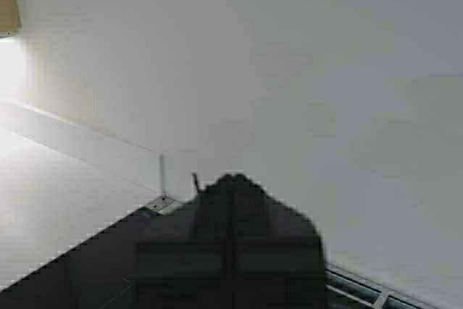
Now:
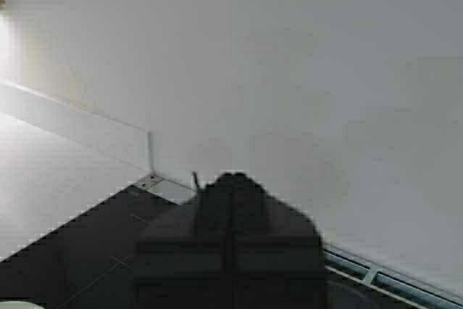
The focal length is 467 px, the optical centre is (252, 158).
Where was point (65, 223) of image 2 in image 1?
[76, 246]
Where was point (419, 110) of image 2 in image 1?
[428, 134]
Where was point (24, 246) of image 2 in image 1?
[35, 270]
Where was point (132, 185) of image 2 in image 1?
[143, 207]
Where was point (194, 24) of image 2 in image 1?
[205, 50]
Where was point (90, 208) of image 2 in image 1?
[102, 231]
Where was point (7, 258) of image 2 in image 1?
[18, 281]
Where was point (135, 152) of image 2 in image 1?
[147, 175]
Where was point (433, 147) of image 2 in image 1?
[443, 170]
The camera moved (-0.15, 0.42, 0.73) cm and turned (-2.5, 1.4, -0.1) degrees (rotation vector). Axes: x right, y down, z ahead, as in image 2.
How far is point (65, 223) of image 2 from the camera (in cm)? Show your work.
Same point in image 1: (76, 246)
Lens distortion: small
With the camera's turn undone = (76, 246) rotated by (2.5, -1.4, 0.1) degrees = (64, 225)
Shift in y = 225 - 223 = 2 px, too small to triangulate
Depth ≈ 86.5 cm
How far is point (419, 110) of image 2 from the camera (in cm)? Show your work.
Same point in image 1: (428, 134)
Lens distortion: small
With the camera's turn undone = (428, 134) rotated by (2.5, -1.4, 0.1) degrees = (416, 114)
Shift in y = 114 - 110 = 4 px, too small to triangulate
Depth ≈ 66.2 cm
